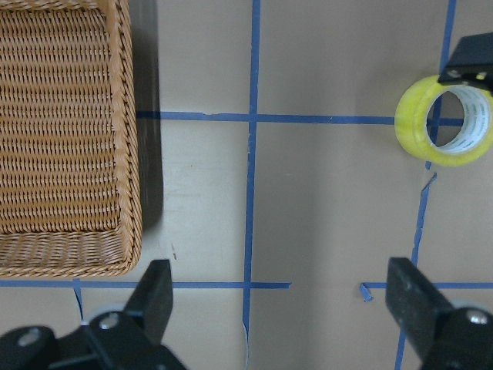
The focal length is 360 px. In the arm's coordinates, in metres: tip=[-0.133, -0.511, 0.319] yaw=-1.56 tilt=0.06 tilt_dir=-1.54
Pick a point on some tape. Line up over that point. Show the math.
Tape: pixel (473, 142)
Spot straight below the gripper: (252, 164)
Gap right in the image ≈ 0.266 m
Gap up in the image ≈ 0.027 m
Image right, in the arm's axes = (cos(yaw), sin(yaw)) = (cos(-1.56), sin(-1.56)) = (0.011, -1.000)
Image up, in the arm's axes = (-sin(yaw), cos(yaw)) = (1.000, 0.011)
Move = gap right · image right + gap up · image up = 0.266 · (0.011, -1.000) + 0.027 · (1.000, 0.011) = (0.030, -0.266) m
Target = tip + move = (-0.133, -0.511) + (0.030, -0.266) = (-0.103, -0.777) m
Distance to move = √(0.030² + (-0.266)²) = 0.268 m
Lined up already (within 0.02 m)? 0.268 ≥ 0.02, so no
